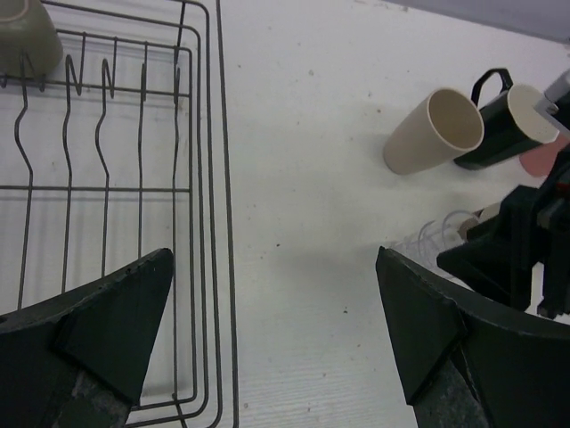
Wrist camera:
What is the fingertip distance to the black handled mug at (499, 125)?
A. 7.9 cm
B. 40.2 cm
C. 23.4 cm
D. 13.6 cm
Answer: B
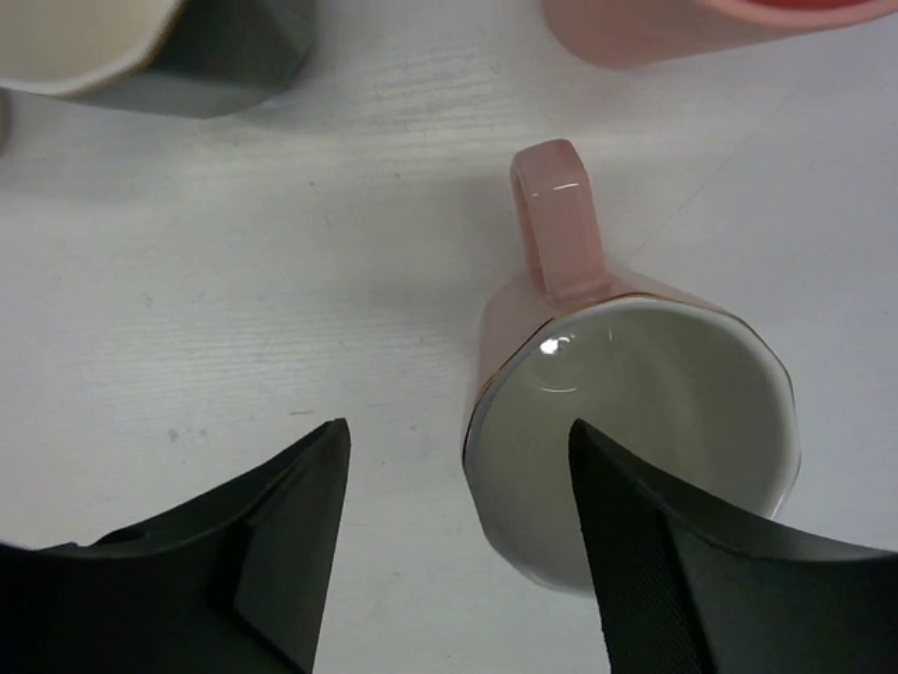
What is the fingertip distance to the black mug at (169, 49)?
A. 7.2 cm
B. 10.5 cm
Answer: B
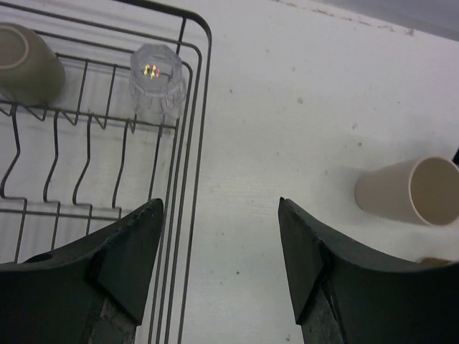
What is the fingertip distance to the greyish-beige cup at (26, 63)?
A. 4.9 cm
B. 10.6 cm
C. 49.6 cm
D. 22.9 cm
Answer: D
